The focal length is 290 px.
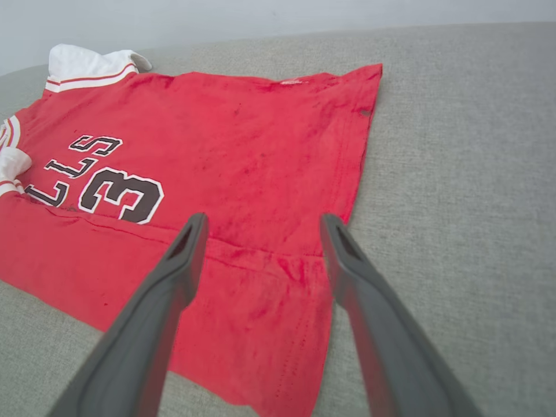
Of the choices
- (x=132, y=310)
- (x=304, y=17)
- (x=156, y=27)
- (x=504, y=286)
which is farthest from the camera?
(x=156, y=27)

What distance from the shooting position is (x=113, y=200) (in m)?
0.226

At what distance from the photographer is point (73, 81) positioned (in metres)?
0.334

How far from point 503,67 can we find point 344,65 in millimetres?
131

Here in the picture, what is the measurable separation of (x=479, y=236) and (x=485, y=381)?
7.5 centimetres

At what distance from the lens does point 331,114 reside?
0.228 meters

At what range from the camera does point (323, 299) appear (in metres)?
0.158

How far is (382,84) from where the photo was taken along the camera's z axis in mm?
248

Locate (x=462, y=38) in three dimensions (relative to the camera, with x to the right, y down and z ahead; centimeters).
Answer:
(17.8, -16.5, 27.5)

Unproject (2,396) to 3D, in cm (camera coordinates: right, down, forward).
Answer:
(-19.1, 13.1, 17.5)

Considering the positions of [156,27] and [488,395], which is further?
[156,27]

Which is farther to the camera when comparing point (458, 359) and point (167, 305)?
point (458, 359)

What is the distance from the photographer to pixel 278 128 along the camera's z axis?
0.768ft

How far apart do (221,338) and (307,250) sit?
70 mm

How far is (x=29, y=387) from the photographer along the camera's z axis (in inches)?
6.81

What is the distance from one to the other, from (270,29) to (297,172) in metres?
0.447

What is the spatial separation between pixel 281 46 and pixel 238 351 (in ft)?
1.048

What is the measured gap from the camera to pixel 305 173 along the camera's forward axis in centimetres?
20.4

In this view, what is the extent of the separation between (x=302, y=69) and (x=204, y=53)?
0.497 feet

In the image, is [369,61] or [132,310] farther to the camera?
[369,61]

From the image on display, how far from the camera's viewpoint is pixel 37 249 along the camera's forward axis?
0.209 meters

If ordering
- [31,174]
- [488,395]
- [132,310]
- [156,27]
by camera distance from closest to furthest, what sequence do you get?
[132,310] < [488,395] < [31,174] < [156,27]

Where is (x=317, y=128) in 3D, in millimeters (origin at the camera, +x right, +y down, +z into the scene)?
(30, -64, 224)
